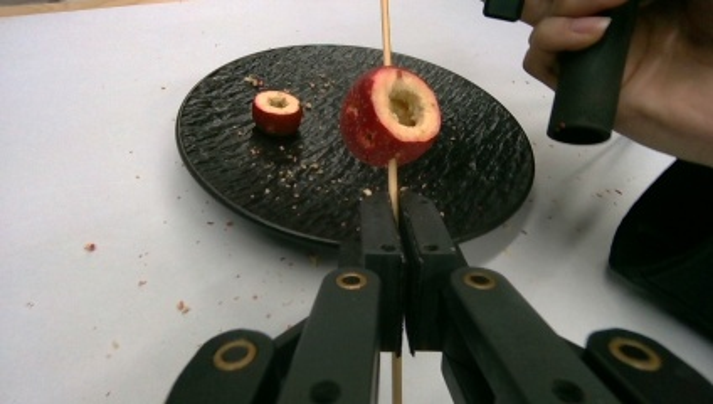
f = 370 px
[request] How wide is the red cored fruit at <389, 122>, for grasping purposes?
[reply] roughly 1.0 inches
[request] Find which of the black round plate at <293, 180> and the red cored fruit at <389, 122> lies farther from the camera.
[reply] the black round plate
